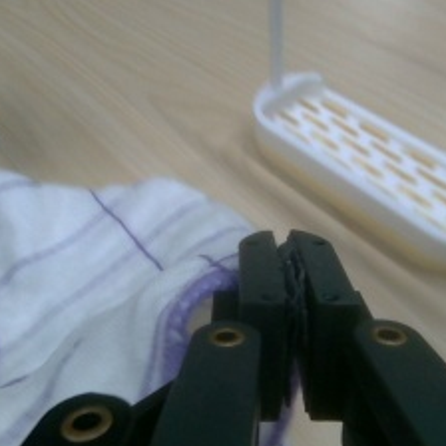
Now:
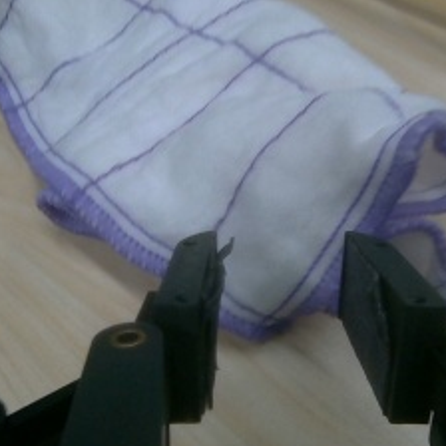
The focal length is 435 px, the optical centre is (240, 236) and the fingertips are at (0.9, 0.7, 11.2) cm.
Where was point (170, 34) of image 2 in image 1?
[122, 246]
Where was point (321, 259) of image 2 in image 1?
out of view
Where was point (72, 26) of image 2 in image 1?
[39, 224]
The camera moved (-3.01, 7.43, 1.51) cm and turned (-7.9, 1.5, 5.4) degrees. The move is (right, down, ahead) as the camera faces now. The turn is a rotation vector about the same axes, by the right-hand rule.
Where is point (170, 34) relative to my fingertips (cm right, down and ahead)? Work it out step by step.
Same point in image 1: (122, 246)
Lens distortion: small
With the camera's turn undone = (122, 246) rotated by (7.9, -1.5, -5.4) degrees = (108, 198)
Shift in y = 198 - 34 = 164 px
Pixels from centre = 198 - 236 = -38 px
Depth = (focal length × move down - pixels from centre × move ahead) / shift = (435 × 7.43 - (-38) × 1.51) / 164 = (3232.05 - (-57.38)) / 164 = 3289.43 / 164 = 20.1 cm
Right of the camera = (x - centre x) × depth / focal length = (170 - 240) × 20.1 / 435 = -3.2 cm
Down from the camera = (y - centre y) × depth / focal length = (34 - 236) × 20.1 / 435 = -9.3 cm
Offset = (right, down, depth) - fingertips = (-3.2, -9.3, 20.1) - (0.9, 0.7, 11.2) = (-4.1, -10.0, 8.9) cm
Between the fingers? no
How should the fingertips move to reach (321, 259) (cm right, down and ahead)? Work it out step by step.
Same point in image 1: out of view, so can't triangulate
Depth by eye ≈ 12.4 cm
Right of the camera = (x - centre x) × depth / focal length = (321 - 240) × 12.4 / 435 = 2.3 cm
Down from the camera = (y - centre y) × depth / focal length = (259 - 236) × 12.4 / 435 = 0.7 cm
Offset = (right, down, depth) - fingertips = (2.3, 0.7, 12.4) - (0.9, 0.7, 11.2) = (1.4, 0.0, 1.2) cm
Between the fingers? maybe
